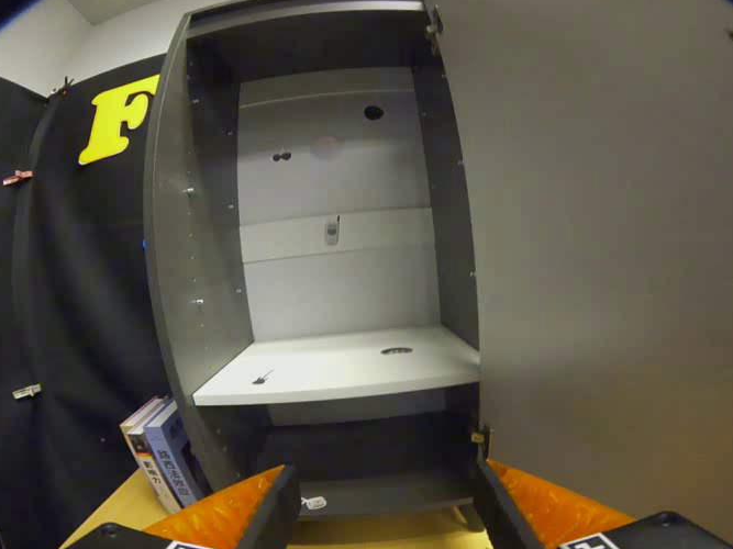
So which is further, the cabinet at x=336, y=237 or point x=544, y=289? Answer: The cabinet at x=336, y=237 is more distant.
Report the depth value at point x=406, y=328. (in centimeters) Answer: Estimated at 57.0 cm.
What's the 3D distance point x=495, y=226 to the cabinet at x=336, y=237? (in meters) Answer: Close to 0.298 m.
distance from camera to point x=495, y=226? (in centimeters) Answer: Maybe 33.6 cm.
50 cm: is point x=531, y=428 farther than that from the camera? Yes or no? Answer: No.
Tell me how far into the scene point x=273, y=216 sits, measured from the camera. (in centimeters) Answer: About 57.8 cm from the camera.
